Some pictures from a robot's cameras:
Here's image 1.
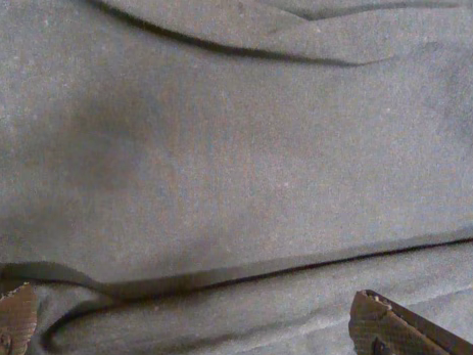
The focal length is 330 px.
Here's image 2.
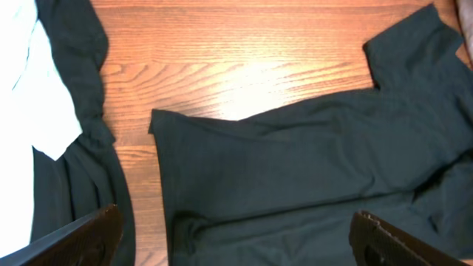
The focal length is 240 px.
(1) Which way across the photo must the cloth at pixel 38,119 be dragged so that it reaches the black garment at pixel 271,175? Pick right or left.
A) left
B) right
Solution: B)
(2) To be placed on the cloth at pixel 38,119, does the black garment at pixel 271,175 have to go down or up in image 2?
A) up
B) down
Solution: A)
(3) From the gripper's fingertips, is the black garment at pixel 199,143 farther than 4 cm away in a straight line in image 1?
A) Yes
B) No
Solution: A)
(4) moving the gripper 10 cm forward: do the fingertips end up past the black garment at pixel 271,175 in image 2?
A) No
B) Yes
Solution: A)
